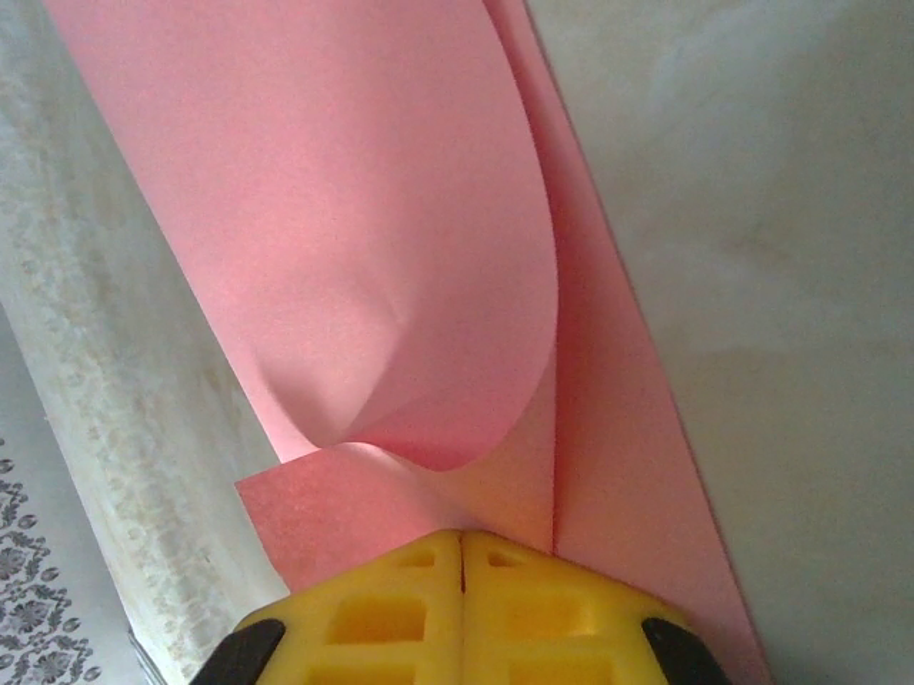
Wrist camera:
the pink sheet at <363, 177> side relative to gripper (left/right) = Left.
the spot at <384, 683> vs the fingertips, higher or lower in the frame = Lower.
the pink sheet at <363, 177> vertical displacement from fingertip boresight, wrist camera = 0.060 m up.
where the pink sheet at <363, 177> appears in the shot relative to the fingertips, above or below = Above.
